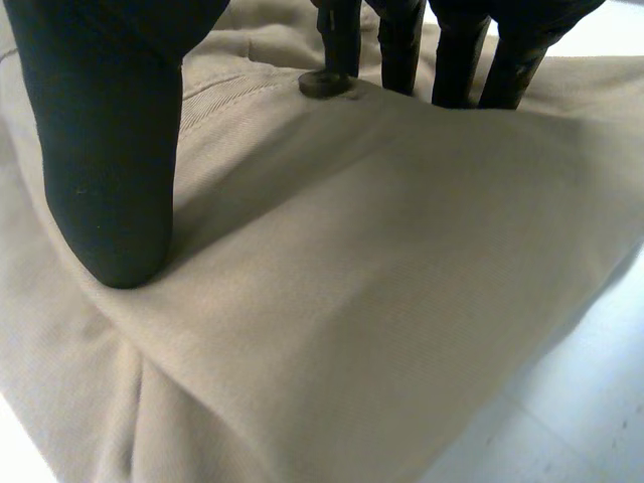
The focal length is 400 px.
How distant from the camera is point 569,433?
0.214 meters

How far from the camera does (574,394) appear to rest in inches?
8.76

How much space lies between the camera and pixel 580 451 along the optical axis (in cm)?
21.0

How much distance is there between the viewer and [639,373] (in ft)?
0.748

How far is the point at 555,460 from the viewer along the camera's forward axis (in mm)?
208
